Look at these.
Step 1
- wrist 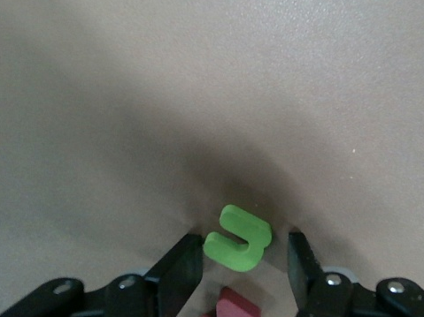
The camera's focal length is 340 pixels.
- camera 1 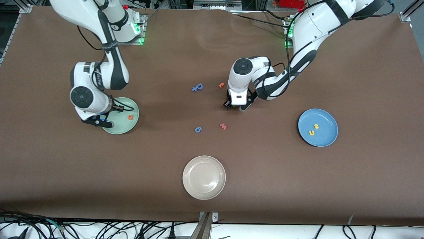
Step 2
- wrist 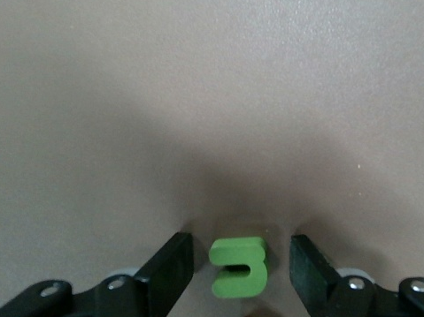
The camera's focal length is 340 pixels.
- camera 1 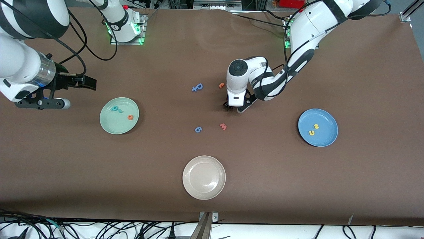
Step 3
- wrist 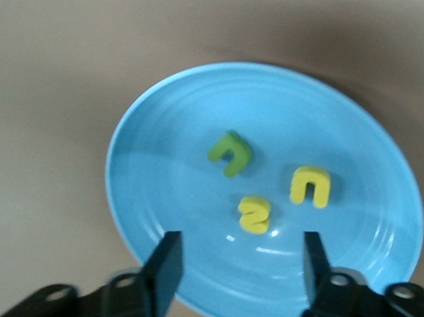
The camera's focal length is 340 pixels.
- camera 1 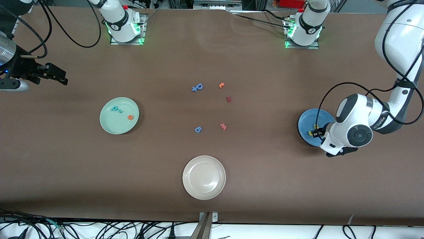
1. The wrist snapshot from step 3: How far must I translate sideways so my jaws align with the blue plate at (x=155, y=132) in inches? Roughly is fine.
2 inches to the left or so.
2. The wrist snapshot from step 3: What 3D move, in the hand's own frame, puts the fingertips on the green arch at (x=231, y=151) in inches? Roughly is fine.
Should be 0 inches to the left, 1 inch up and 2 inches forward.
